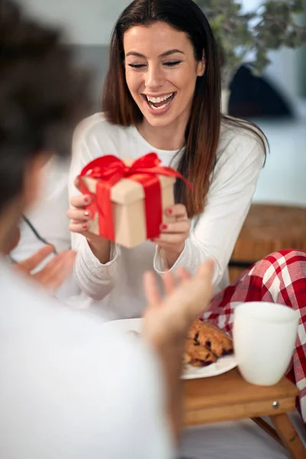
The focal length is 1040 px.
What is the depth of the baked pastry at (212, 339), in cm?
151.7
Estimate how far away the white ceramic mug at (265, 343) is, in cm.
144.0
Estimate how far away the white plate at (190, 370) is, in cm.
147.2
